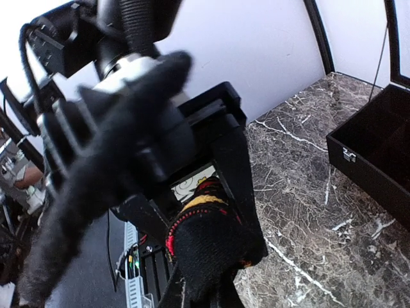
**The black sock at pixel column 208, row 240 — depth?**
Looks like 7.5 centimetres.

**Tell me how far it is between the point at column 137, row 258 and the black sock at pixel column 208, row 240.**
Straight line: 47.3 centimetres.

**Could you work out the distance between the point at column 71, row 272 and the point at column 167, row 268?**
My estimate is 66.8 centimetres.

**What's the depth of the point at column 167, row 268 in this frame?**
I'd say 7.9 centimetres.

